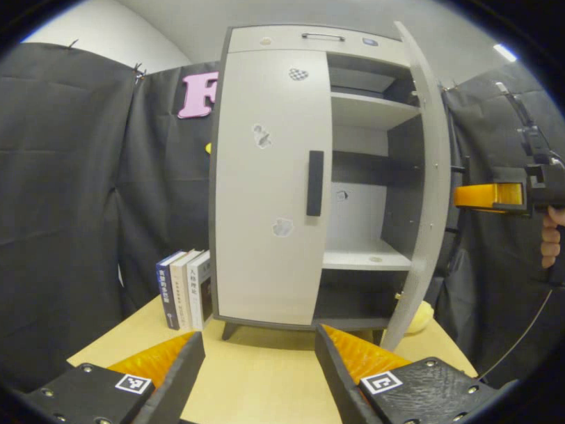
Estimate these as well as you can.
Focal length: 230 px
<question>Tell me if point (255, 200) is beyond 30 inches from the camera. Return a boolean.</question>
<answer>false</answer>
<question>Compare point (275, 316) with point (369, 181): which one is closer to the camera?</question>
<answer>point (275, 316)</answer>
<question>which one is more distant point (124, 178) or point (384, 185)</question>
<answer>point (124, 178)</answer>
